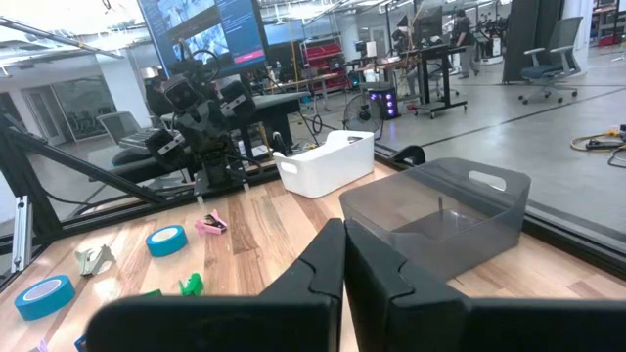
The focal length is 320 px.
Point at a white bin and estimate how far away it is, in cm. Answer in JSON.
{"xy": [316, 171], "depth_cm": 59.4}
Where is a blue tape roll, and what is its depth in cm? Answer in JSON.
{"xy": [49, 294], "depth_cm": 42.3}
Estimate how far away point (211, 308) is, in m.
0.04
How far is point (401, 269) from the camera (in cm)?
7.0
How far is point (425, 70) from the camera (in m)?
4.46
